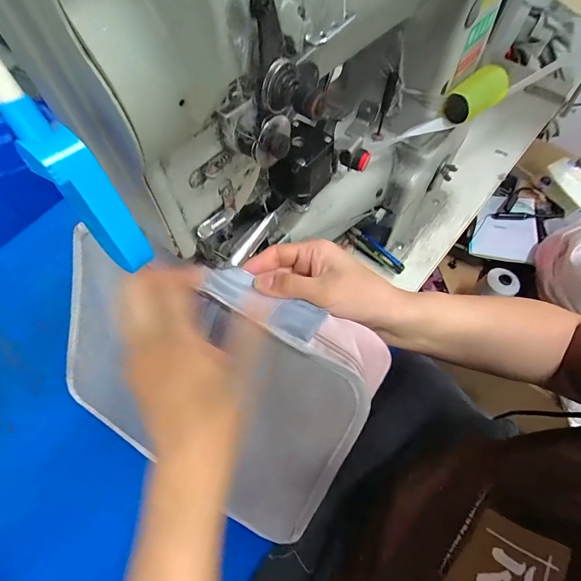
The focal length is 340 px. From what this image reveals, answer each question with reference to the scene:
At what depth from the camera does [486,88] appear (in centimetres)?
37.1

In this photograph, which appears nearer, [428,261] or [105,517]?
[105,517]

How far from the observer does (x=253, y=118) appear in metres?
0.177

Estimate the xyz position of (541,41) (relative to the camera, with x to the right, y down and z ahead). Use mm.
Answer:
(747, -740, 1006)

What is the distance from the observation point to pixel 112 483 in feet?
1.368

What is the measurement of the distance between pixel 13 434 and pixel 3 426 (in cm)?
1.7

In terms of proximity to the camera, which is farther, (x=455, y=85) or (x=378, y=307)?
(x=455, y=85)

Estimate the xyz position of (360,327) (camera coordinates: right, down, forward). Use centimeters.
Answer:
(5.6, 3.0, 26.9)

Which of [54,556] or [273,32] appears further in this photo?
[54,556]

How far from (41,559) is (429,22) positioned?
662mm

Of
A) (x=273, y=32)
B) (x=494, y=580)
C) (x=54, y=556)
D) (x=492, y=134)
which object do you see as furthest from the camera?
(x=492, y=134)

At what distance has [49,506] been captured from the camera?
0.385 m

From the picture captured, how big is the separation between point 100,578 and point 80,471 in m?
0.115

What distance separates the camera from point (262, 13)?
0.449 ft

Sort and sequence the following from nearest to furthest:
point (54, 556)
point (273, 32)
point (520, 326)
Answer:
point (273, 32) → point (520, 326) → point (54, 556)

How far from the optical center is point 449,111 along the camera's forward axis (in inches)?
14.52

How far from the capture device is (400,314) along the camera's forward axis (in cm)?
28.1

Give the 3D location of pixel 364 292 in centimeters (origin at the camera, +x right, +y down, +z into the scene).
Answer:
(6.0, 0.2, 27.4)

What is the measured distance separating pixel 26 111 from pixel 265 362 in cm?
19.3

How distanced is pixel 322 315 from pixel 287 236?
0.322ft

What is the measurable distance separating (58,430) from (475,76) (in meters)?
0.635

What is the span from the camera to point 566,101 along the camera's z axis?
70.8cm

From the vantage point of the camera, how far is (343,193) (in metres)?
0.385
